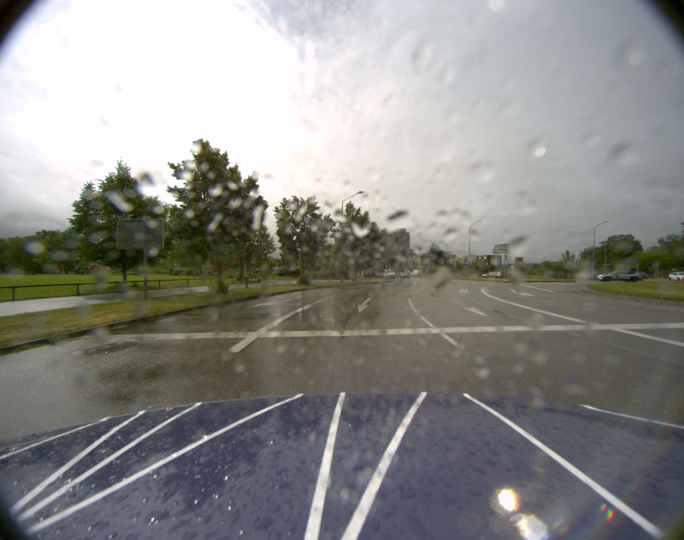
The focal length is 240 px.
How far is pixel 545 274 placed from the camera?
5448 centimetres

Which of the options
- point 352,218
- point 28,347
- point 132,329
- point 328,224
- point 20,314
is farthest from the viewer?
point 352,218

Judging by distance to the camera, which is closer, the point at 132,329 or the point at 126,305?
the point at 132,329

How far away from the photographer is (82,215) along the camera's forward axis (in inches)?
590

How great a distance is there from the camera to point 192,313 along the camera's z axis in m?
9.64

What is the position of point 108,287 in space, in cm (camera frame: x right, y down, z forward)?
(-1703, 107, 1743)

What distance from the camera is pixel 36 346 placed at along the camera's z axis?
5.18 m

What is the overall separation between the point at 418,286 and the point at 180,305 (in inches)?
858

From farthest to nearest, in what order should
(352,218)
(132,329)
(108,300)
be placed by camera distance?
(352,218)
(108,300)
(132,329)

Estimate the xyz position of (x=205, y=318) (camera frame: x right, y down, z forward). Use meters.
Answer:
(-4.92, 1.63, 8.61)

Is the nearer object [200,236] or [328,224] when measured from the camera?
[200,236]

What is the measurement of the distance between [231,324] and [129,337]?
237 cm

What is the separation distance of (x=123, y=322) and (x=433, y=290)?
18.5 m

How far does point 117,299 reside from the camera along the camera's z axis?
503 inches

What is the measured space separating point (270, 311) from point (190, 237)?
809 centimetres

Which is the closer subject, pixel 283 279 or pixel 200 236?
pixel 200 236

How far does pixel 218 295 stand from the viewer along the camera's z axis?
1433 cm

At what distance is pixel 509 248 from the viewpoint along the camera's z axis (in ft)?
101

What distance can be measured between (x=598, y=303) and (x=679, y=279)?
50.0 meters

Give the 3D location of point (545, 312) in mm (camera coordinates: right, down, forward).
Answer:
(7579, 1512, 9023)

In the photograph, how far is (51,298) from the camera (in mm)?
12202

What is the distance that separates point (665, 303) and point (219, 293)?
850 inches

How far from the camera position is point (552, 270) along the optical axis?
5218cm
